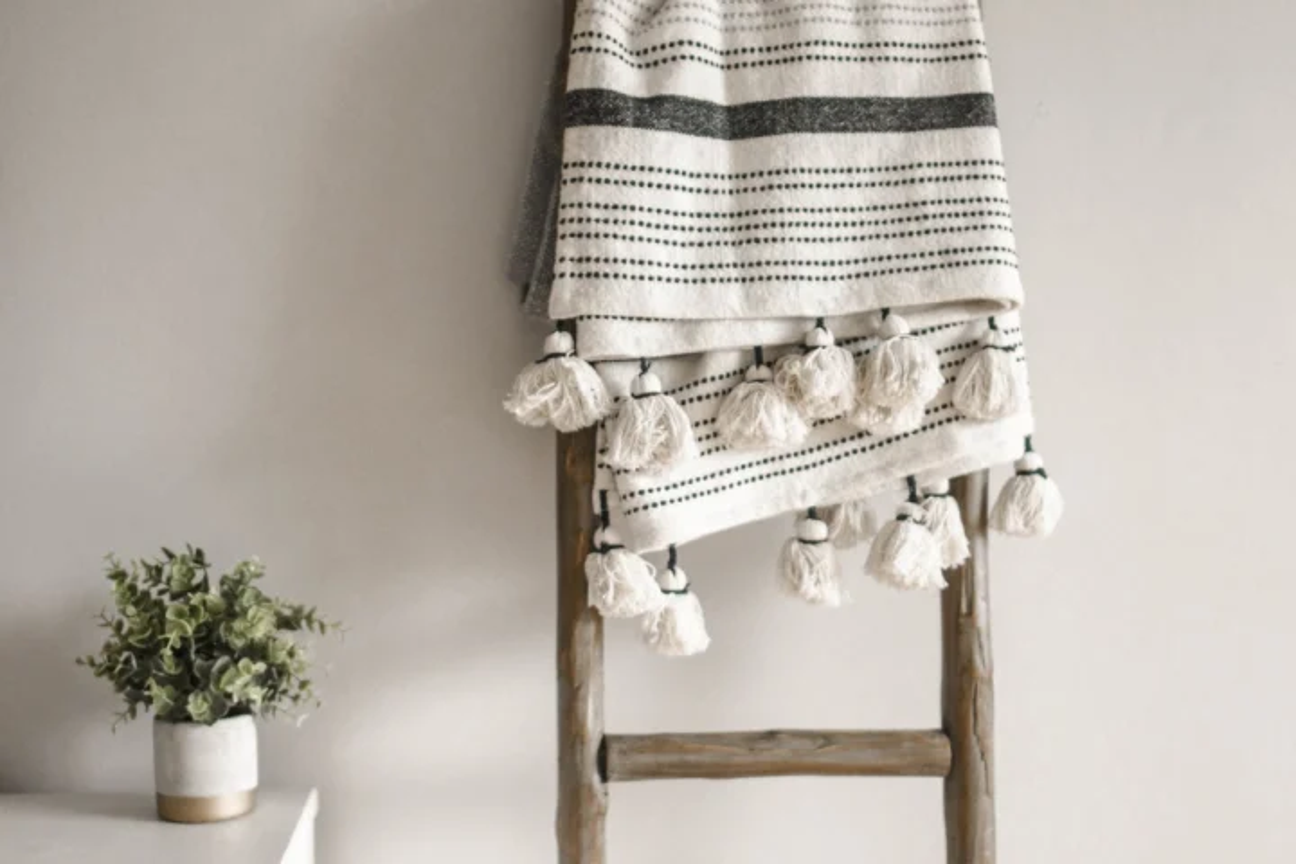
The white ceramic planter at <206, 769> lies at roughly 6.1 ft from the camera.
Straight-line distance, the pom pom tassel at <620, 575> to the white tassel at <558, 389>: 0.6 ft.
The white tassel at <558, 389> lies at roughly 5.9 ft from the camera.
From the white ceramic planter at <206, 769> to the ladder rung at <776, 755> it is 1.9 ft.
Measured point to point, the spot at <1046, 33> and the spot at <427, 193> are 2.4 ft apart.
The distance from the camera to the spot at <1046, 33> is 6.8 ft.
